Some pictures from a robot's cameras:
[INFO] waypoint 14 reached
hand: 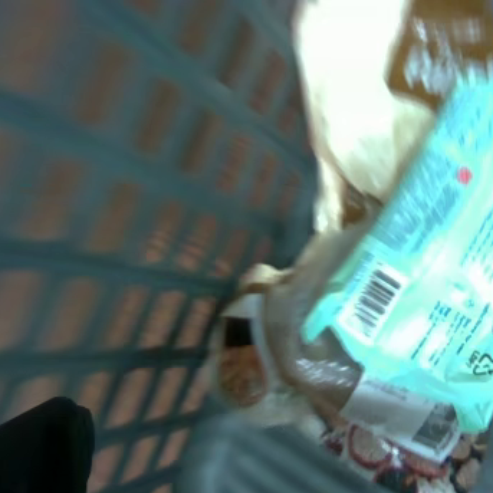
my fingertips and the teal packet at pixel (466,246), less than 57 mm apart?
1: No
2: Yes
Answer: 1
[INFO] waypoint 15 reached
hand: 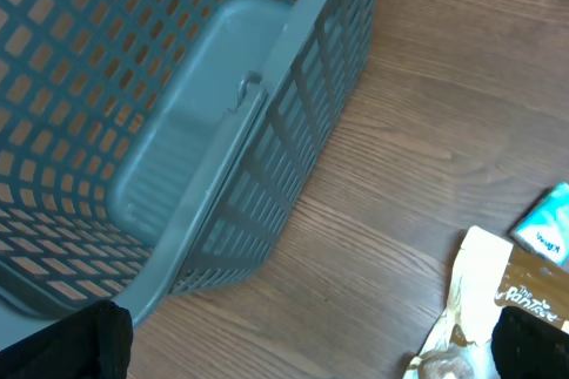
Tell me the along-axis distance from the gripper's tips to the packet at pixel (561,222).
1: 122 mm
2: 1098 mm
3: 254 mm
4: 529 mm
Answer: 3
